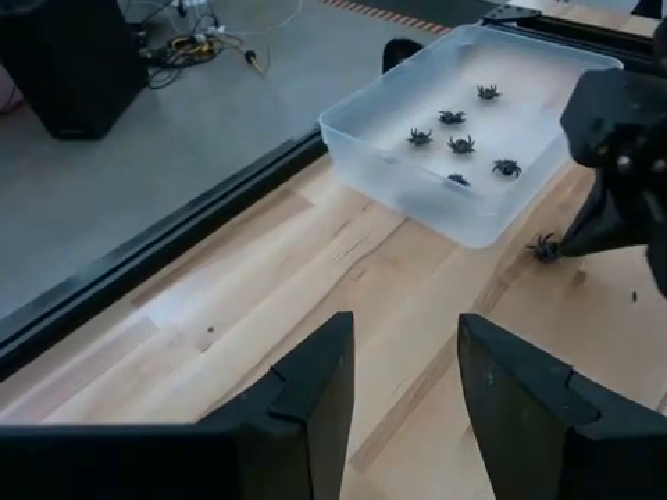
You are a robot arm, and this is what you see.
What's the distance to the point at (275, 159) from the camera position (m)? about 0.453 m
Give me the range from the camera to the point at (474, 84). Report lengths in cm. about 52.9 cm
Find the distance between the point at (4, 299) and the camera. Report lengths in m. about 1.605 m
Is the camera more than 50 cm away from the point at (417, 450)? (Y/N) N
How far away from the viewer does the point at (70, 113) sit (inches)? about 85.2 in
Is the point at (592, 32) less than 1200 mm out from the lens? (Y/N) Y
